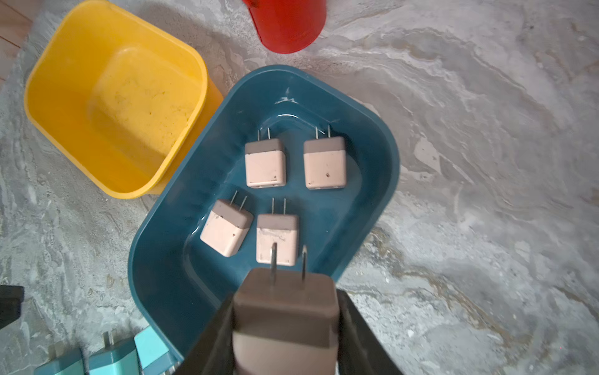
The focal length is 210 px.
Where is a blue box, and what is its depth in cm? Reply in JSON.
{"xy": [156, 227], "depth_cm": 20.6}
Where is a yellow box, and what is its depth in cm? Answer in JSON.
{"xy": [41, 107], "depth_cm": 26.9}
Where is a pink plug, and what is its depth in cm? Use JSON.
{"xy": [285, 302], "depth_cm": 7.5}
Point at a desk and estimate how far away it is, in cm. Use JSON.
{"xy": [486, 162], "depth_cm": 20.0}
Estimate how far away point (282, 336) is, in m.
0.073
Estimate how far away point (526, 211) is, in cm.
18.8
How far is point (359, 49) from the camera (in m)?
0.244
